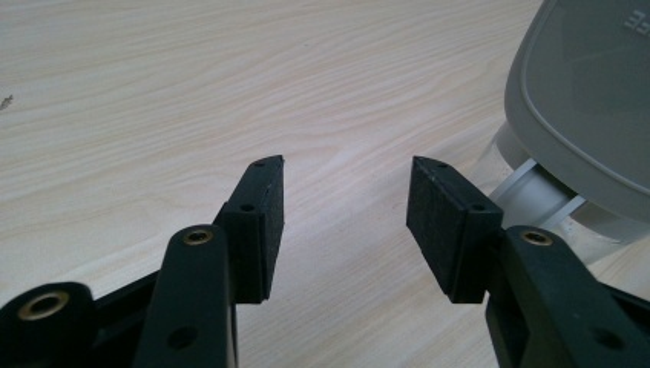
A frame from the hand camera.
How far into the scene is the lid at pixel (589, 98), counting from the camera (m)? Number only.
0.100

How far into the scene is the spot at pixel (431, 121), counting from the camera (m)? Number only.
0.268

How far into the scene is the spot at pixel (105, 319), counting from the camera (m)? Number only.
0.064

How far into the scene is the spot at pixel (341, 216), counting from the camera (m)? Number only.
0.207

